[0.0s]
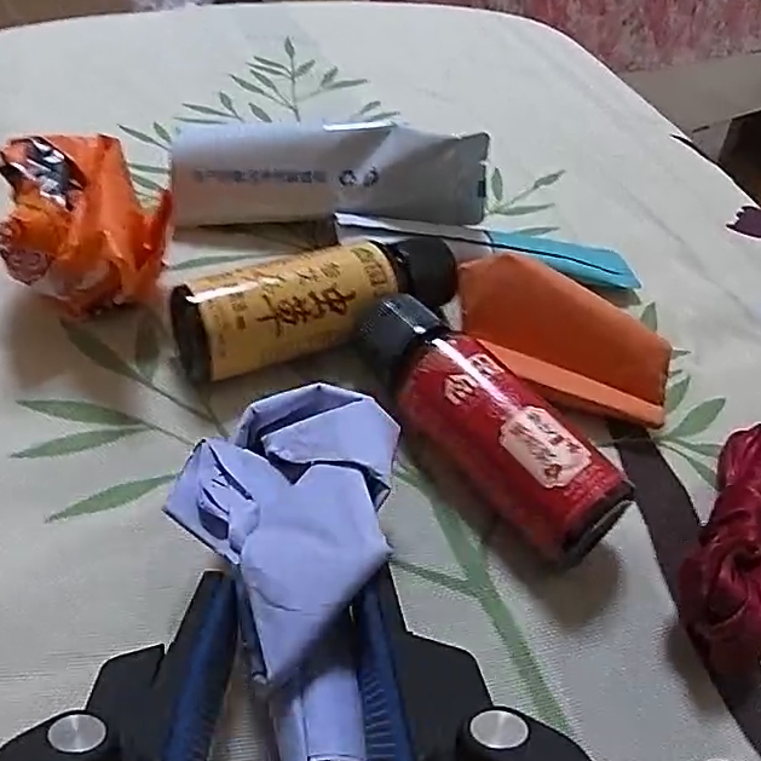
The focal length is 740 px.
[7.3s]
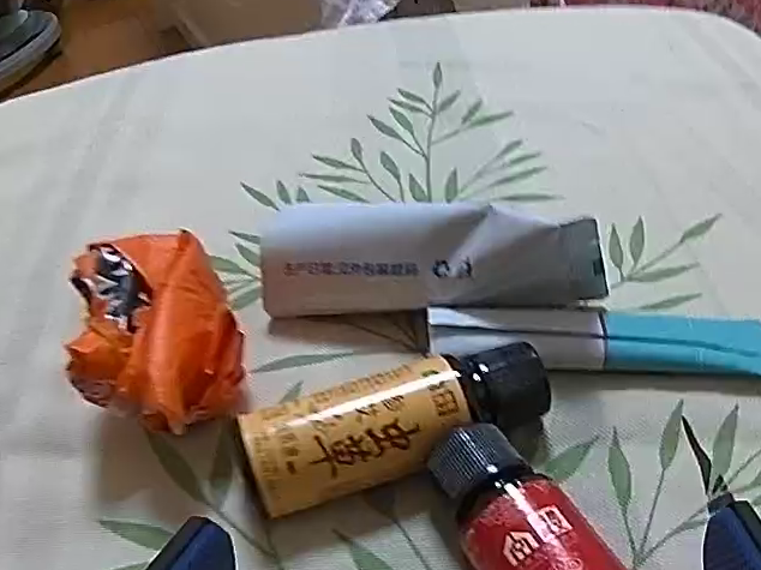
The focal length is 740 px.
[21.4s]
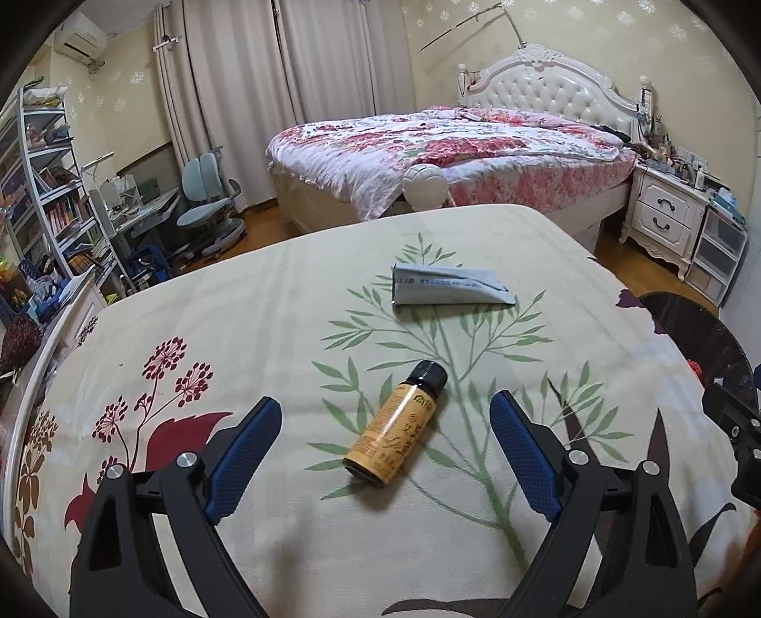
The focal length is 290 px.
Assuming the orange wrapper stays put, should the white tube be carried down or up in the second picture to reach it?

down

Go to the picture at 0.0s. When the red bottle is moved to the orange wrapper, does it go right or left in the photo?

left

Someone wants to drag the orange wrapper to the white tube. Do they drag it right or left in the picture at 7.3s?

right

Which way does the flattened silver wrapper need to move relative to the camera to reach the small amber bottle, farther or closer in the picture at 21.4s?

closer

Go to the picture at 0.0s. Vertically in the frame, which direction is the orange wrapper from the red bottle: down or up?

up

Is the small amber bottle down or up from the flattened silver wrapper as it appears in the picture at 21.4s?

down

